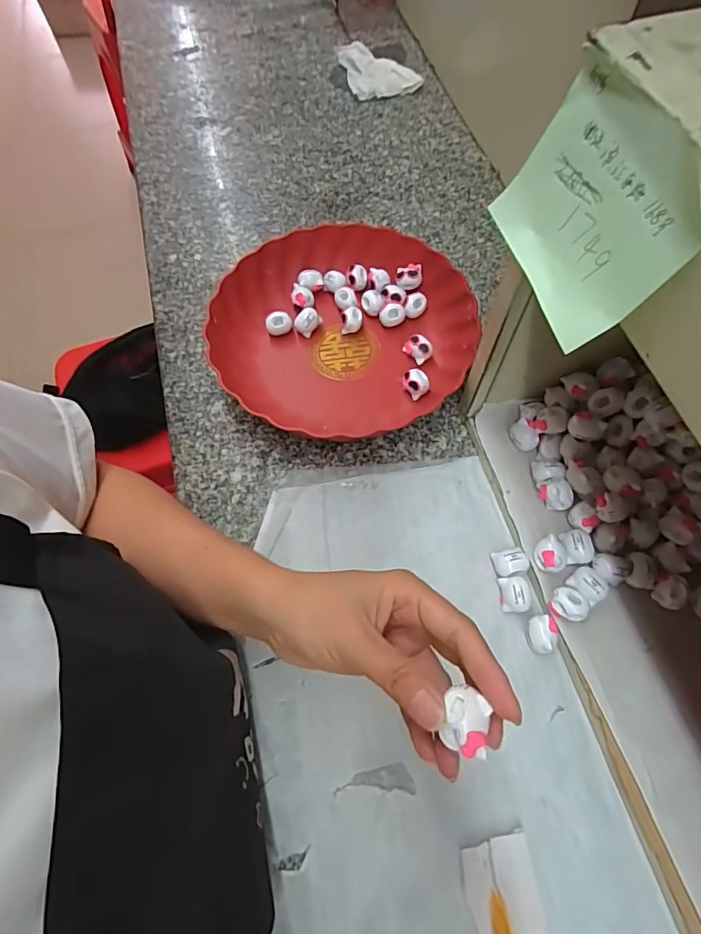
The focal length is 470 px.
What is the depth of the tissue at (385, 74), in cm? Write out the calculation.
Opposite edges: (336, 49), (415, 91)
Physical size: about 12.7 cm
Size in the image = sqrt((415 - 336)^2 + (91 - 49)^2) = 89 px
Depth = focal length * physical size / size in the image = 470 * 12.7 / 89 = 67.1 cm
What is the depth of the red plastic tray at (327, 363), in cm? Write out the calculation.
Opposite edges: (205, 332), (480, 332)
Physical size: about 26.4 cm
Size in the image = 480 - 205 = 275 px
Depth = focal length * physical size / size in the image = 470 * 26.4 / 275 = 45.1 cm
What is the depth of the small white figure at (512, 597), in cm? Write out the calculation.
Opposite edges: (516, 575), (516, 614)
Physical size: about 2.9 cm
Size in the image = 614 - 575 = 39 px
Depth = focal length * physical size / size in the image = 470 * 2.9 / 39 = 34.9 cm
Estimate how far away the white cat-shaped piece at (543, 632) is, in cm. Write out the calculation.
Opposite edges: (543, 614), (543, 655)
Physical size: about 2.9 cm
Size in the image = 655 - 614 = 41 px
Depth = focal length * physical size / size in the image = 470 * 2.9 / 41 = 33.2 cm
